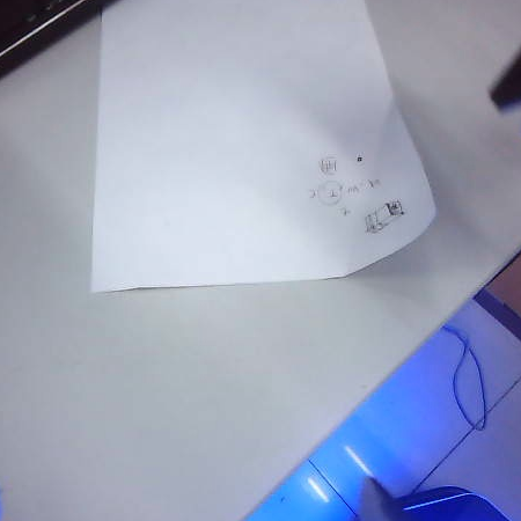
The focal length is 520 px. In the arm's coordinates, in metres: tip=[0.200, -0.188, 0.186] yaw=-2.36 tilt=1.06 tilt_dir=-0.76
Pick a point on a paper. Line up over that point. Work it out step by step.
Paper: at (228, 146)
Spot straight below the gripper: below the image
Offset right in the image ≈ 0.001 m
Offset up in the image ≈ 0.235 m
Image right, in the arm's axes = (cos(yaw), sin(yaw)) = (cos(-2.36), sin(-2.36)) = (-0.710, -0.704)
Image up, in the arm's axes = (-sin(yaw), cos(yaw)) = (0.704, -0.710)
Move = offset right × image right + offset up × image up = 0.001 × (-0.710, -0.704) + 0.235 × (0.704, -0.710) = (0.165, -0.168) m
New position = tip + move = (0.200, -0.188) + (0.165, -0.168) = (0.365, -0.356) m
Length of the move = √(0.165² + (-0.168)²) = 0.235 m
Lined up already (within 0.02 m)? 0.235 ≥ 0.02, so no
